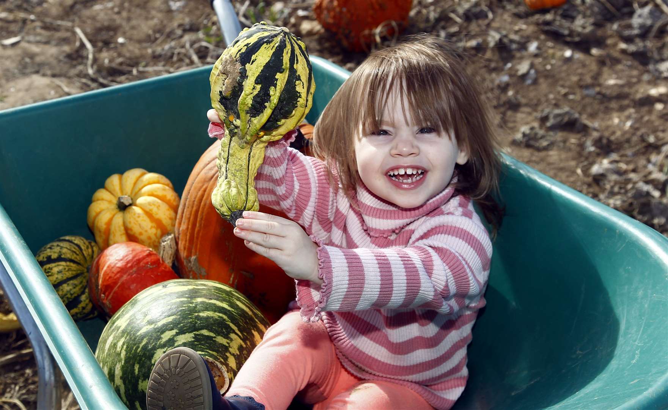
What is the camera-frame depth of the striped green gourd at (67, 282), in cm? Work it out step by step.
Edges: (74, 235), (74, 320)
Physical size across the view ~ 29.1 cm
Size in pixels = 320 - 235 = 85 px
Focal length ~ 610 px
Depth = focal length * physical size / size in pixels = 610 * 29.1 / 85 = 208.8 cm
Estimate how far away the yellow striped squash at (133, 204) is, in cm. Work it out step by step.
Edges: (88, 208), (178, 207)
Physical size across the view ~ 32.7 cm
Size in pixels = sqrt((178 - 88)**2 + (208 - 207)**2) = 90 px
Depth = focal length * physical size / size in pixels = 610 * 32.7 / 90 = 221.6 cm
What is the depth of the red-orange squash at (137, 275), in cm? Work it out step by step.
Edges: (90, 295), (159, 255)
Physical size across the view ~ 26.0 cm
Size in pixels = sqrt((159 - 90)**2 + (295 - 255)**2) = 80 px
Depth = focal length * physical size / size in pixels = 610 * 26.0 / 80 = 198.2 cm
